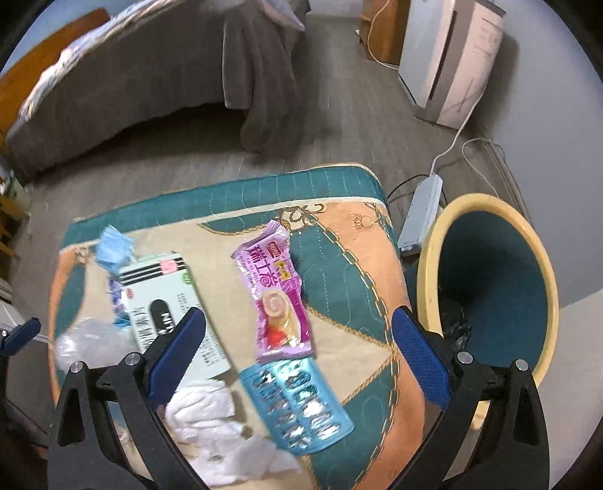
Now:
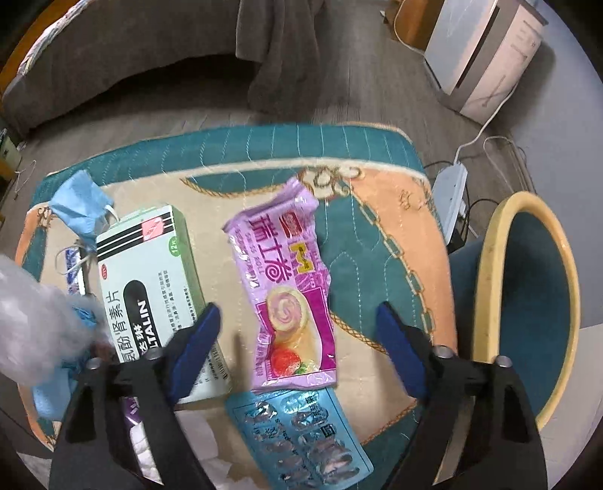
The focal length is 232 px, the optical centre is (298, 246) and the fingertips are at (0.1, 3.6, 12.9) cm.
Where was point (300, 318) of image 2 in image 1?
[285, 309]
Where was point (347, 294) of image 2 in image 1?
[317, 292]
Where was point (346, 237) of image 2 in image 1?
[314, 254]
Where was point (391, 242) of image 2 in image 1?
[348, 254]
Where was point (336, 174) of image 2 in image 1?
[305, 211]
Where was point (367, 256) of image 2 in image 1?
[330, 265]
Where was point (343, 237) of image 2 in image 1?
[313, 254]
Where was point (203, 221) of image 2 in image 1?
[217, 252]
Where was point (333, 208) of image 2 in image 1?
[304, 235]
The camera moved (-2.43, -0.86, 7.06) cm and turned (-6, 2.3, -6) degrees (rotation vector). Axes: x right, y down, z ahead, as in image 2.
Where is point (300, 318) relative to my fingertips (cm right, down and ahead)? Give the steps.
Match in image 1: (285, 309)
Lens distortion: small
With the camera's turn undone = (285, 309) rotated by (6, -2.3, 6) degrees = (271, 282)
Shift in y = 282 − 318 = -36 px
Pixels from centre = 282 − 246 = 36 px
Depth = (focal length × move down − pixels from centre × move ahead) ÷ shift = (232 × (-0.86) − 36 × 7.06) ÷ (-36) = (-199.52 − 254.16) ÷ (-36) = -453.68 ÷ (-36) = 12.6 cm
Right of the camera = (x − centre x) × depth ÷ focal length = (300 − 298) × 12.6 ÷ 232 = 0.1 cm
Down from the camera = (y − centre y) × depth ÷ focal length = (318 − 246) × 12.6 ÷ 232 = 3.9 cm
From the fingertips = (right, down, depth) − fingertips = (0.1, 3.9, 12.6) − (0.1, 3.6, 12.9) = (0.0, 0.3, -0.3) cm
If I closed now, would that point be between the fingertips? yes
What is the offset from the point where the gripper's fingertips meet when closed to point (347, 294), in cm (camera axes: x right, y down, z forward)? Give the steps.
Match in image 1: (317, 292)
Lens distortion: small
With the camera's turn undone = (317, 292) rotated by (6, -2.3, 6) degrees = (304, 268)
Shift in x = 304 − 347 = -43 px
Pixels from centre = 304 − 298 = 6 px
Depth = (focal length × move right − pixels from centre × move ahead) ÷ shift = (232 × (-2.43) − 6 × 7.06) ÷ (-43) = (-563.76 − 42.36) ÷ (-43) = -606.12 ÷ (-43) = 14.1 cm
Right of the camera = (x − centre x) × depth ÷ focal length = (347 − 298) × 14.1 ÷ 232 = 3.0 cm
Down from the camera = (y − centre y) × depth ÷ focal length = (294 − 246) × 14.1 ÷ 232 = 2.9 cm
From the fingertips = (right, down, depth) − fingertips = (3.0, 2.9, 14.1) − (0.1, 3.6, 12.9) = (2.9, -0.7, 1.2) cm
If I closed now, would that point be between the fingertips? maybe
